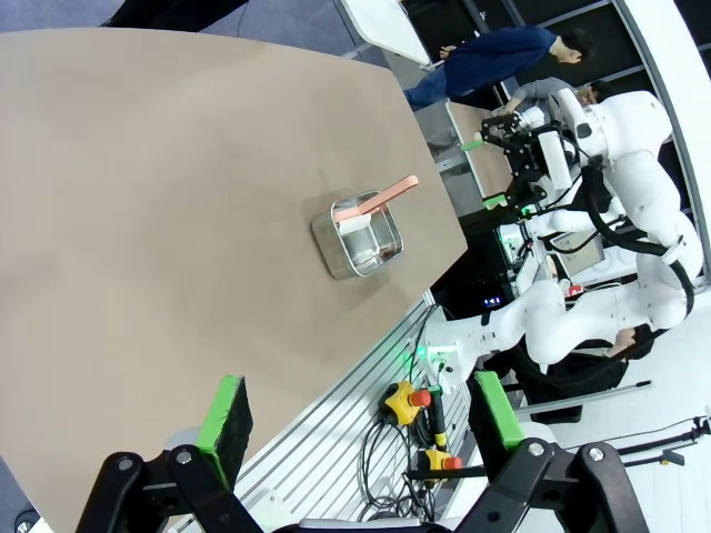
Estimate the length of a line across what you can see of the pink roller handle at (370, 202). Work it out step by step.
Actual span ≈ 14.5 cm
Opposite edges: (334, 221), (418, 180)
Apparent span = √((418 - 334)² + (221 - 180)²) = 93 px
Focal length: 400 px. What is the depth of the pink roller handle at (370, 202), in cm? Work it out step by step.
Depth = focal length × actual span / apparent span = 400 × 14.5 / 93 = 62.4 cm
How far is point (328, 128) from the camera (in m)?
0.761
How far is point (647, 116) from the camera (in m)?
0.449
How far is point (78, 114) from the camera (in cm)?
35.8
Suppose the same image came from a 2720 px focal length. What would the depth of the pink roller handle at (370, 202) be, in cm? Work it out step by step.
Depth = focal length × actual span / apparent span = 2720 × 14.5 / 93 = 424.1 cm
